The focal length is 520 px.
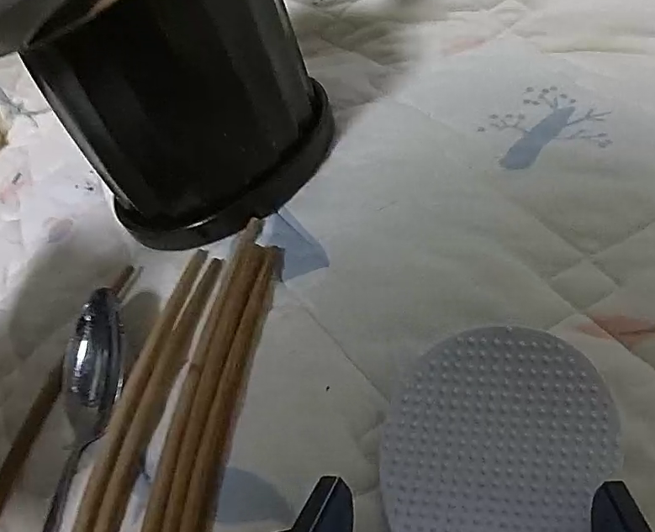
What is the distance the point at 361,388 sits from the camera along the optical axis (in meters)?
0.154

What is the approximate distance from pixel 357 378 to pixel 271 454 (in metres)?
0.036

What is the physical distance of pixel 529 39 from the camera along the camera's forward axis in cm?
24.0

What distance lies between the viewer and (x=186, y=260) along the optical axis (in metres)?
0.217

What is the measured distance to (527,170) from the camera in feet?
0.611

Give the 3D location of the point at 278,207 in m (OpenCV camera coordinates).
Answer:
(-0.021, -0.025, 0.217)

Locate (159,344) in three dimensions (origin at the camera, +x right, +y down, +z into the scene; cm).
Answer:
(-6.6, 2.7, 19.0)

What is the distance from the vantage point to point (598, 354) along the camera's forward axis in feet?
0.440

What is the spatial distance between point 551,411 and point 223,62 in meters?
0.156

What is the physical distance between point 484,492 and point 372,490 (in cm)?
3.3

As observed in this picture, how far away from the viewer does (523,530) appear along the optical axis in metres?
0.104

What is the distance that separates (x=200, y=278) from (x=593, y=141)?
0.167 m

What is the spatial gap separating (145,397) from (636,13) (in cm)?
28.4

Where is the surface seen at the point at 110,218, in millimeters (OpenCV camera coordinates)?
(-118, -29, 259)

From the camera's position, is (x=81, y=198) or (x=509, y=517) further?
(x=81, y=198)

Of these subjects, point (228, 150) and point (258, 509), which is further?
point (228, 150)

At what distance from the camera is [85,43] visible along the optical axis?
14.6cm

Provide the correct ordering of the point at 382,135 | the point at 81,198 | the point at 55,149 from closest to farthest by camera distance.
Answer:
the point at 382,135
the point at 81,198
the point at 55,149

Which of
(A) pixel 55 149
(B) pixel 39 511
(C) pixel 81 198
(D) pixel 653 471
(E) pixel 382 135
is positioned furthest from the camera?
(A) pixel 55 149

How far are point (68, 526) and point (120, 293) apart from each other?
101 millimetres

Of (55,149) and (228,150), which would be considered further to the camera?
(55,149)

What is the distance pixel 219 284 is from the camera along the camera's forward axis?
0.199m

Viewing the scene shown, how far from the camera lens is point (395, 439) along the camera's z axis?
0.130 m
